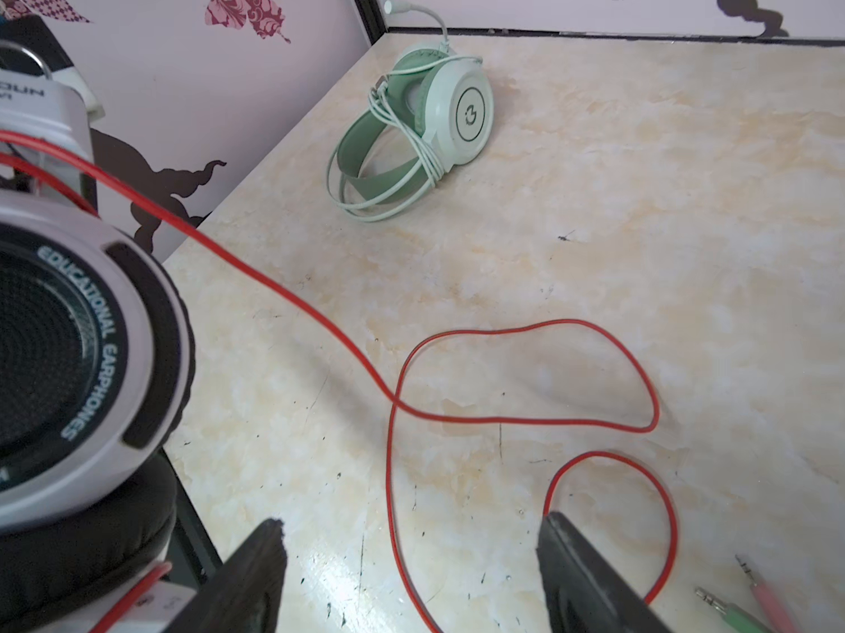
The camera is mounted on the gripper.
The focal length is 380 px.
Suppose a tracker confused the two and placed the mint-green headphones @ x=450, y=114 at the white-and-black headphones @ x=12, y=355's location. In the image, is its error toward the left or right?
Left
If this photo were printed on clear film and viewed from the front, would the white-and-black headphones @ x=12, y=355 be on the left or right of the mint-green headphones @ x=450, y=114?
Left
